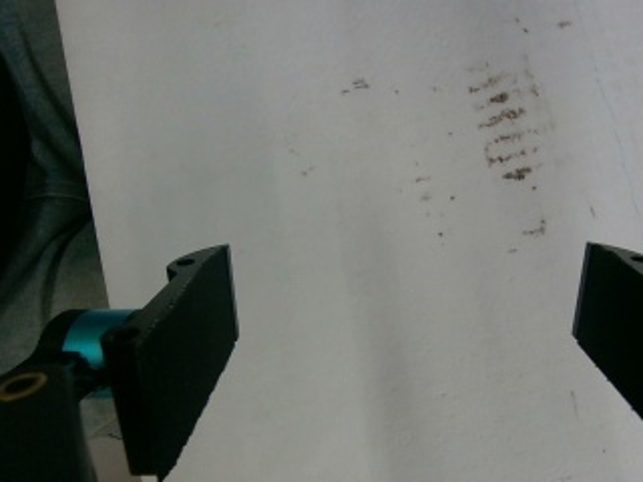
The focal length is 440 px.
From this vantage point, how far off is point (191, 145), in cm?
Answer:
25cm.
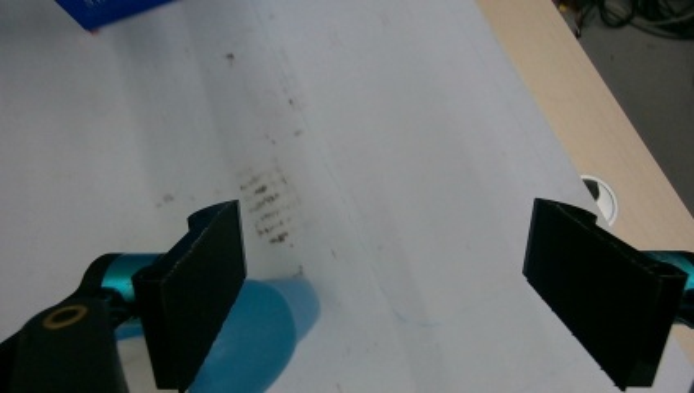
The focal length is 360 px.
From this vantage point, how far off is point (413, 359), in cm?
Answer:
28cm.
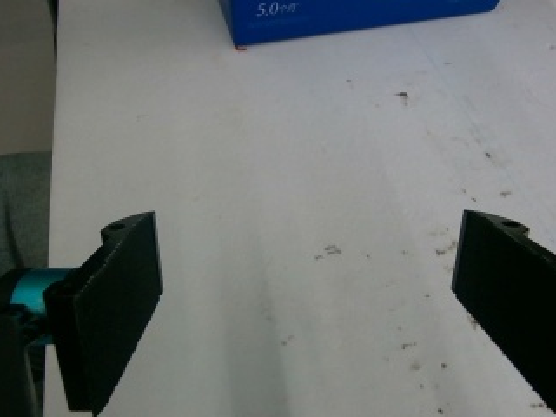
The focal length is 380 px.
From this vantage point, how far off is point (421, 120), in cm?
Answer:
28cm.
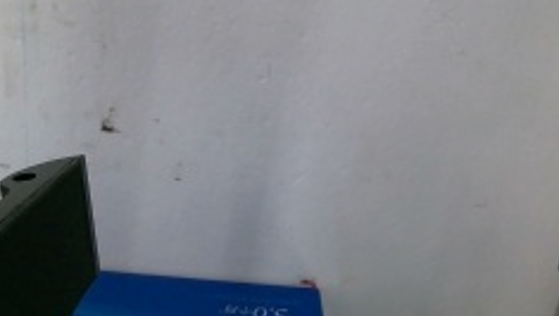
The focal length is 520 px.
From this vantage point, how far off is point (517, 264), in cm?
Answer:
29cm.
